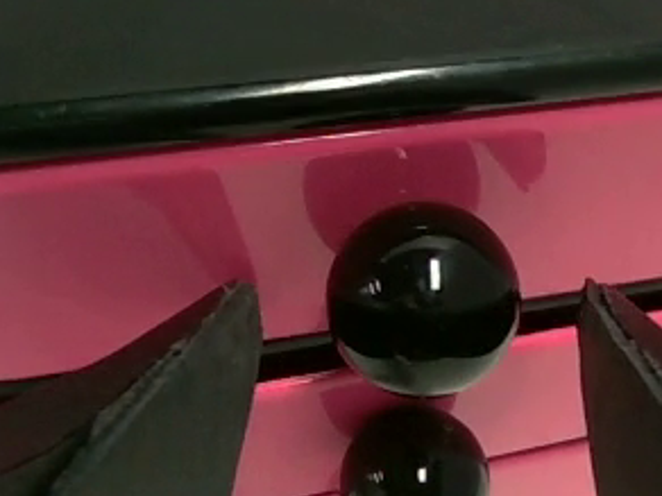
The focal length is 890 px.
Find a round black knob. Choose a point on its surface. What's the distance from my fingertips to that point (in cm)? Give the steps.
Where the fingertips would meet: at (416, 305), depth ≈ 14.9 cm
Round black knob: at (420, 281), depth ≈ 12.9 cm
Ahead = object depth − fingertip depth = 12.9 − 14.9 = -2.0 cm
Right of the fingertips ≈ 0.1 cm
Down from the fingertips ≈ -0.6 cm
Distance = √(ahead² + right² + down²) = √((-2.0)² + 0.1² + (-0.6)²) = 2.1 cm
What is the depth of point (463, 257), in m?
0.132
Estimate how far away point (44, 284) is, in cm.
13.2
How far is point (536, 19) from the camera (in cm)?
13.6
